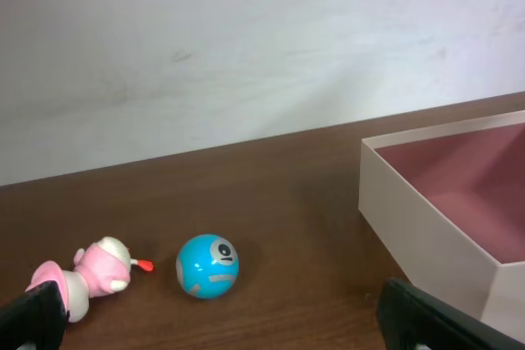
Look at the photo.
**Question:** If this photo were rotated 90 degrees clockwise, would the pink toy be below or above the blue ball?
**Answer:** above

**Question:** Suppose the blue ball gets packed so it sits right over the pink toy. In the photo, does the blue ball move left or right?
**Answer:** left

